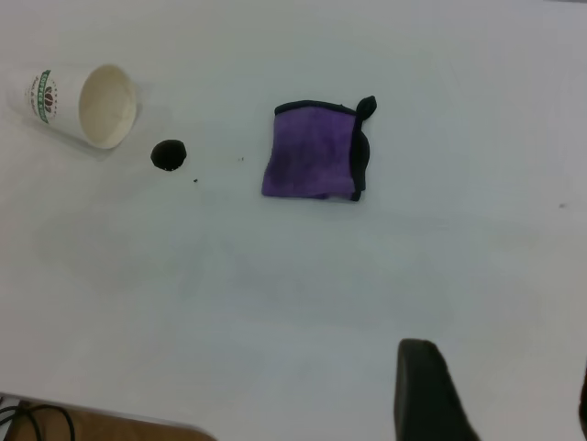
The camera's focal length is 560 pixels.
the cup seen at [87, 105] camera range:
59.4 centimetres
the rag seen at [312, 152] observed depth:
58.5 centimetres
point [389, 313] to the stain seen at [170, 152] straight line:
29.3 centimetres
excess range of the stain seen at [170, 152] relative to point [388, 387]:
14.2 centimetres
